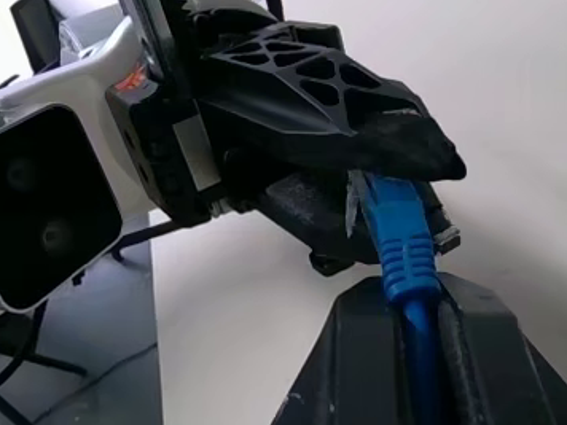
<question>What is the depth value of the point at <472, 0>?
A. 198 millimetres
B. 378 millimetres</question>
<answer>B.</answer>
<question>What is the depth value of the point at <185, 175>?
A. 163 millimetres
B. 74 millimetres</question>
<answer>A.</answer>
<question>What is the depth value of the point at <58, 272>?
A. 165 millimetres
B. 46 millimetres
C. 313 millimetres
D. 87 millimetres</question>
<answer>A.</answer>
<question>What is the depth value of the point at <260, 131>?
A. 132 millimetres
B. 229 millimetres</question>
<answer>A.</answer>
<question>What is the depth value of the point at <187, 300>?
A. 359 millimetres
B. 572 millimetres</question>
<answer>A.</answer>
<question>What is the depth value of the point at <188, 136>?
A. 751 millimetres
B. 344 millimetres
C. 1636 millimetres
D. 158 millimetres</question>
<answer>D.</answer>
